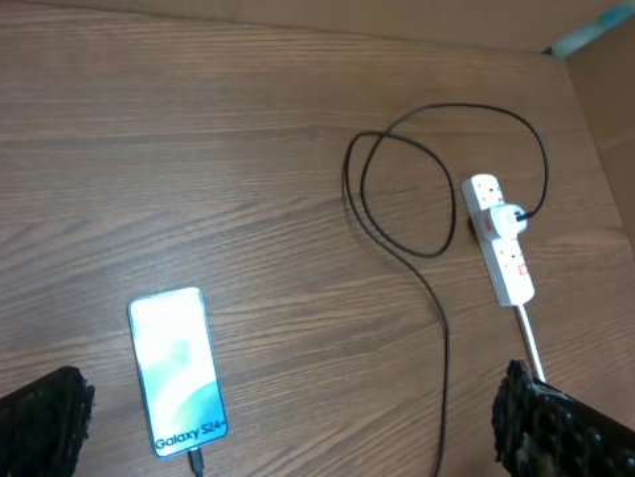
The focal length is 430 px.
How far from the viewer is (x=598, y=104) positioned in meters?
0.90

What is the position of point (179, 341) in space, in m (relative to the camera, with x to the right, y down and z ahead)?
(-0.144, 0.107, 0.442)

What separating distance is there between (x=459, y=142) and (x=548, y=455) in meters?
0.70

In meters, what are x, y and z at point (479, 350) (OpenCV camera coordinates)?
(0.236, 0.163, 0.636)

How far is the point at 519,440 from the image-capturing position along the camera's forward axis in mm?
92

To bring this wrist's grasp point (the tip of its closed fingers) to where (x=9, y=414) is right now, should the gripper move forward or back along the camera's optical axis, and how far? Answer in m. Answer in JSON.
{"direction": "back", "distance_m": 0.026}

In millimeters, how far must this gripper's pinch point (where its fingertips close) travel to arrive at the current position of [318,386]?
437

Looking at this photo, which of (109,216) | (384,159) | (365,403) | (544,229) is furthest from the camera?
(544,229)

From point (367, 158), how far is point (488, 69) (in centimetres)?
37.1

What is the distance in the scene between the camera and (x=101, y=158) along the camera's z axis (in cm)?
45.8

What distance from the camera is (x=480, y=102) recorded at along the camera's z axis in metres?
0.78

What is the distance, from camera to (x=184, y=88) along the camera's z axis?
0.52 meters

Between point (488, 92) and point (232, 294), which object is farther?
point (488, 92)

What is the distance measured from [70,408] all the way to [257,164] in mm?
475

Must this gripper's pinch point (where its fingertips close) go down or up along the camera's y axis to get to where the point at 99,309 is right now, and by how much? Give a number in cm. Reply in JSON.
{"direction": "down", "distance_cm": 3.7}

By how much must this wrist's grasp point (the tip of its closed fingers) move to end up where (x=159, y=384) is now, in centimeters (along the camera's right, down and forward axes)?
(-15.4, 11.3, 32.8)

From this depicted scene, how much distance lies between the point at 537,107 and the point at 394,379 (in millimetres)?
624

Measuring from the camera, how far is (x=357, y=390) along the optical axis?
53.1 centimetres

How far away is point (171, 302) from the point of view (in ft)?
1.47

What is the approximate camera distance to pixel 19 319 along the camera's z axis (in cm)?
38.8

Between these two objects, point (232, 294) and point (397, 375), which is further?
point (397, 375)

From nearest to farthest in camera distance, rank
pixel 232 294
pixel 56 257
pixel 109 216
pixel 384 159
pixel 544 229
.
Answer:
pixel 56 257, pixel 109 216, pixel 232 294, pixel 384 159, pixel 544 229

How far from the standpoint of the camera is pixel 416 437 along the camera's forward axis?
0.55m

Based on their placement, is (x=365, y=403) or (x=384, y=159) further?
(x=384, y=159)

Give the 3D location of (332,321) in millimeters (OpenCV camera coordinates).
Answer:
(18, 103, 538)

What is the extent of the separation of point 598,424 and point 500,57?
0.91 m

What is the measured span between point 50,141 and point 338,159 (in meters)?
0.35
